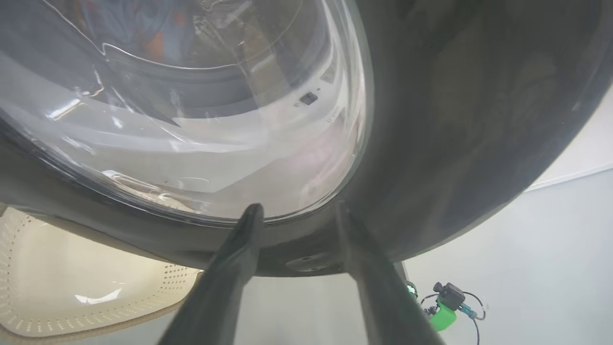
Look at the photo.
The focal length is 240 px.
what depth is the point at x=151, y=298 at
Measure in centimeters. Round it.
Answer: approximately 47 centimeters
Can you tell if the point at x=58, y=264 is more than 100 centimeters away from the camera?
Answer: nope
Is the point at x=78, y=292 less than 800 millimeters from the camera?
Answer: yep
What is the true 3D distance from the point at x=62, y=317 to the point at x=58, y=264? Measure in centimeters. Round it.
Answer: approximately 9 centimeters
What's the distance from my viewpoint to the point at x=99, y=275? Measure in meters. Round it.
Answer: approximately 0.44 meters
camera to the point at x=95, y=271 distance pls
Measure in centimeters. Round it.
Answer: approximately 44 centimeters
